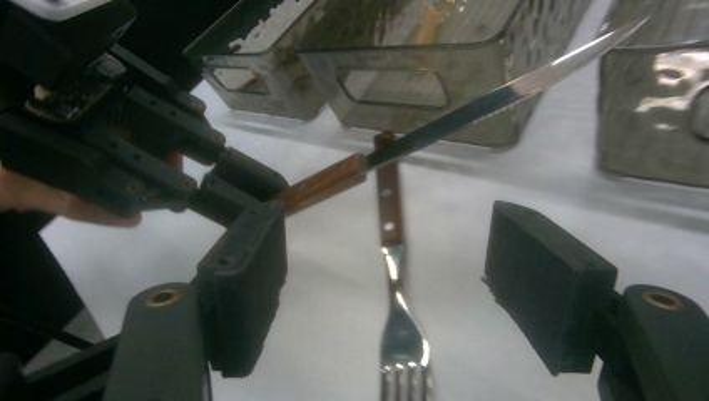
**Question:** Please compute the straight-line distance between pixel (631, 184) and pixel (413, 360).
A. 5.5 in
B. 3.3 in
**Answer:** A

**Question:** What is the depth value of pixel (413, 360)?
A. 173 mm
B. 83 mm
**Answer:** A

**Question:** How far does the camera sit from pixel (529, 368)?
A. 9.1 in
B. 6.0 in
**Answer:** B

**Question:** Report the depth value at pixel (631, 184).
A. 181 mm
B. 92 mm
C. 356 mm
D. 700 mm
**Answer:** A

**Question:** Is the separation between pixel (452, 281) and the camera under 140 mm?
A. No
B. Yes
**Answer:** A

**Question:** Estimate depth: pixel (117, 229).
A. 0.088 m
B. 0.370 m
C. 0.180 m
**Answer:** B

